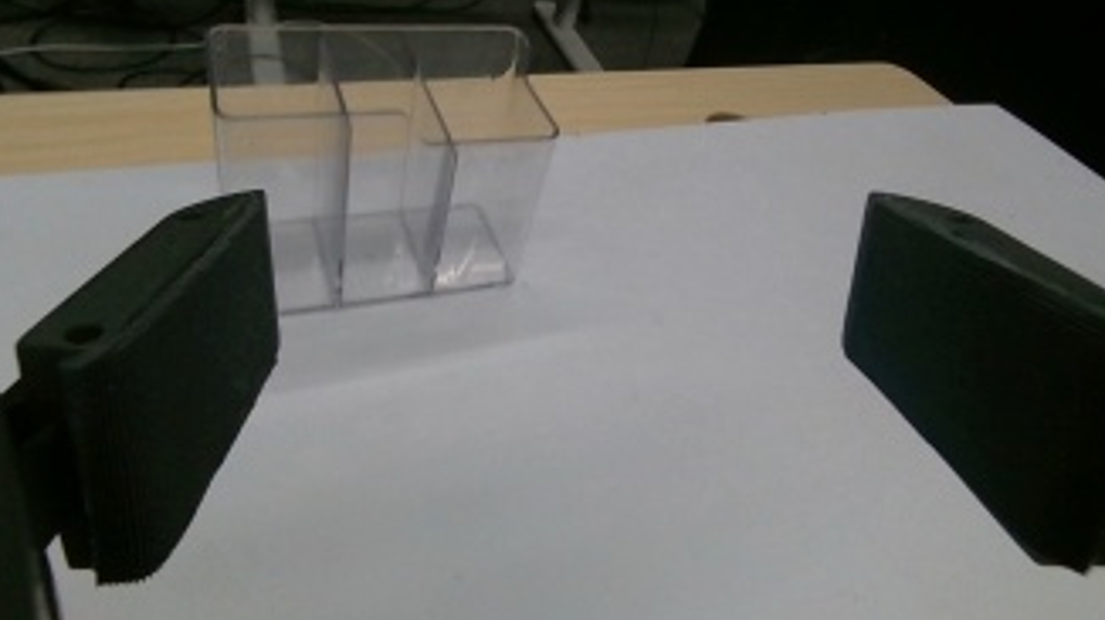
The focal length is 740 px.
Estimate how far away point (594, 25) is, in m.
1.96
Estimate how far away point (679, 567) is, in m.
0.26
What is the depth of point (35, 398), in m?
0.07
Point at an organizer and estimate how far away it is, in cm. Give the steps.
Location: (388, 130)
Edge pixels: (218, 167), (547, 167)
Size in pixels = 547 − 218 = 329 px
Real size ≈ 12.5 cm
Distance = focal length × real size ÷ size in pixels = 740 × 12.5 ÷ 329 = 28.1 cm
